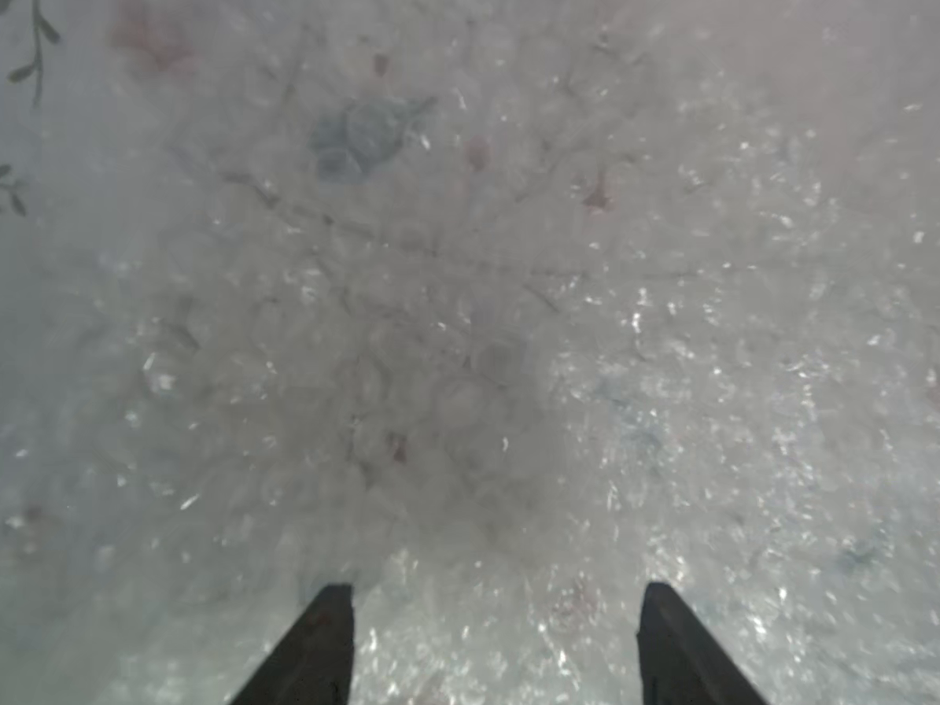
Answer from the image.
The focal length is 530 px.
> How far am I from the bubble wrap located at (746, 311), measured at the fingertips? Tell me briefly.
96 millimeters from the fingertips.
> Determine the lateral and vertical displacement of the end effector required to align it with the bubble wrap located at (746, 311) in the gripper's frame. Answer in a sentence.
The gripper should go 64 millimeters to the right and 22 millimeters up.
